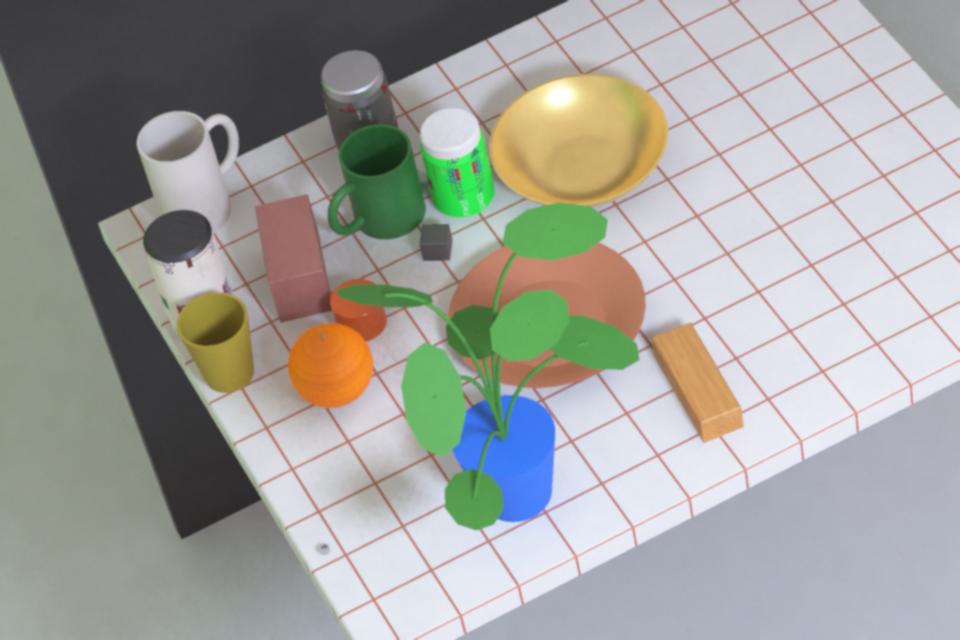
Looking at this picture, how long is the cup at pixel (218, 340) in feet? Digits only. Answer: 0.3
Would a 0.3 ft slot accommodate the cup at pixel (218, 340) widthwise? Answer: yes
